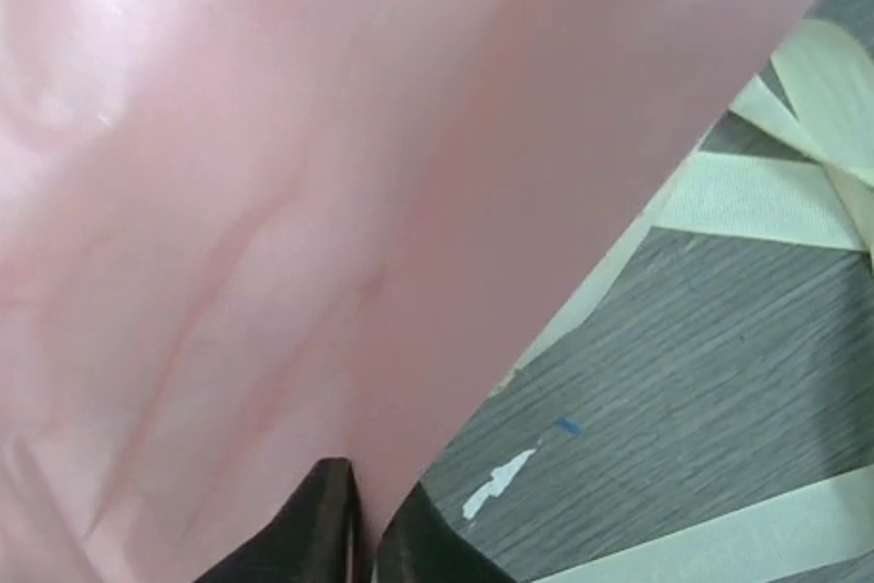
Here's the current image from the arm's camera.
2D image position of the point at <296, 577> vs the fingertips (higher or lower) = lower
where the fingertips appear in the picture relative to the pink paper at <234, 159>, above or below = below
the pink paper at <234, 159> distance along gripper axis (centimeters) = 11.8
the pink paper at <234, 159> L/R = left
